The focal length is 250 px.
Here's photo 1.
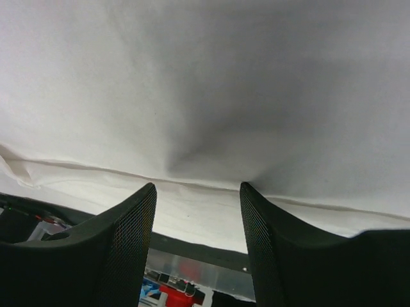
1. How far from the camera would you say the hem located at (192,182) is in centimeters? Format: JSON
{"result_cm": 16.3}
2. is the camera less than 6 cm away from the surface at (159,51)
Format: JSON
{"result": false}
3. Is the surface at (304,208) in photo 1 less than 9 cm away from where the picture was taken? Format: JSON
{"result": false}
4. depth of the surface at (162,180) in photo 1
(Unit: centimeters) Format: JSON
{"result_cm": 17.5}
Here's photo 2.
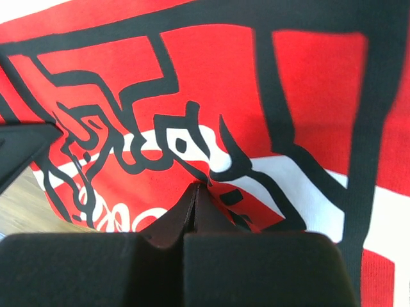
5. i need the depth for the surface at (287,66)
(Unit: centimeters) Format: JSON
{"result_cm": 8.9}
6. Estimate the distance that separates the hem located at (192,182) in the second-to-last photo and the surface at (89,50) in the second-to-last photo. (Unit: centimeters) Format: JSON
{"result_cm": 9.6}
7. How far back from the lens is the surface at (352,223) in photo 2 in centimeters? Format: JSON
{"result_cm": 10.5}
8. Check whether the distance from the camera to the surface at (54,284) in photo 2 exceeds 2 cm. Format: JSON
{"result": true}
